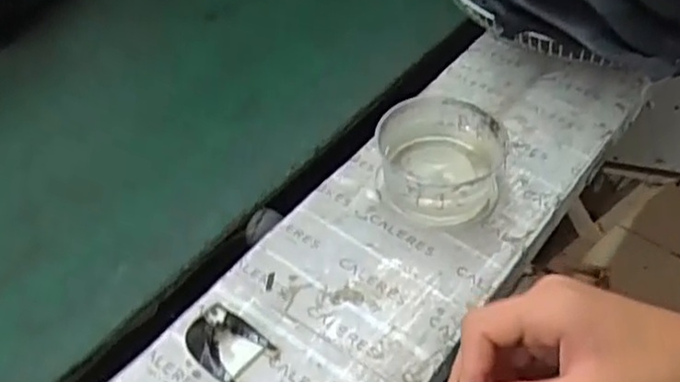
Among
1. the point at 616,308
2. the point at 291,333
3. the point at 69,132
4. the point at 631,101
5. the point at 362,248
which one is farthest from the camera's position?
the point at 69,132

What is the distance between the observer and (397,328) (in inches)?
22.34

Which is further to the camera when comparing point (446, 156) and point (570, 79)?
point (570, 79)

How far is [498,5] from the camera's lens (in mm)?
794

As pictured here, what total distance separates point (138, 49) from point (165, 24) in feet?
0.66

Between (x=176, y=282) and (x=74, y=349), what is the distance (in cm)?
10.1

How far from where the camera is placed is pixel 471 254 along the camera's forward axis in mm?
611

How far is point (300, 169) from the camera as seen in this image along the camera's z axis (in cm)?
69.7

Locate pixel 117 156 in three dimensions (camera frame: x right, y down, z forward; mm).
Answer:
(-263, -41, 821)

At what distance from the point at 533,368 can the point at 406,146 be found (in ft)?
1.08

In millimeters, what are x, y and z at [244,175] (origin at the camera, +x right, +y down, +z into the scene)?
(-117, -19, 854)

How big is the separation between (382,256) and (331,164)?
13.1cm

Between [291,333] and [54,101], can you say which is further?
[54,101]

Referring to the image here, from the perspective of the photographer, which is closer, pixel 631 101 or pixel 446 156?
pixel 446 156

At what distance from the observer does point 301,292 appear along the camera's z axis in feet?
1.95

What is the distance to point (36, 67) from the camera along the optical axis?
823 mm

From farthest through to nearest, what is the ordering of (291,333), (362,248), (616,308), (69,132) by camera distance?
(69,132) > (362,248) > (291,333) > (616,308)

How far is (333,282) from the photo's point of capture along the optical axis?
0.60 m

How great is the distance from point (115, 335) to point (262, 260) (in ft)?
0.46

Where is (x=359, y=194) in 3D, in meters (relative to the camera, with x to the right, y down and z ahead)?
(0.019, 0.004, 0.668)

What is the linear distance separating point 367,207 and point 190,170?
27.1 cm

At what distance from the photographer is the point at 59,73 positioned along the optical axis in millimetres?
832

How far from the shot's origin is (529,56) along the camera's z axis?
77.9cm
